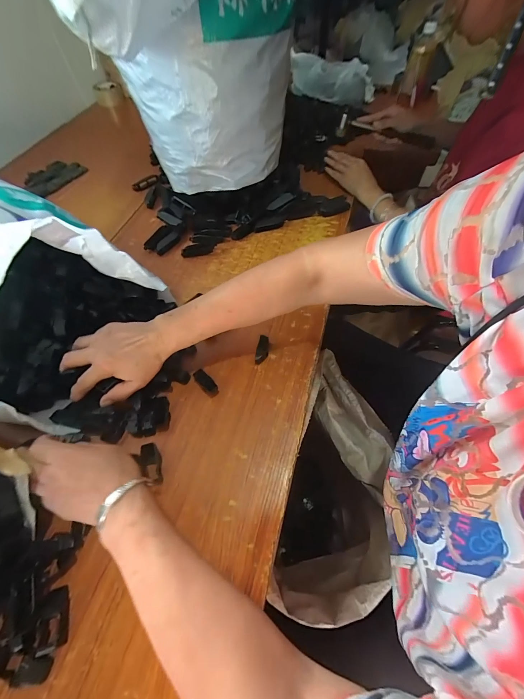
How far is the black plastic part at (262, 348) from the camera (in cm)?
45.4
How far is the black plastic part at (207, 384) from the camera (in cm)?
43.0
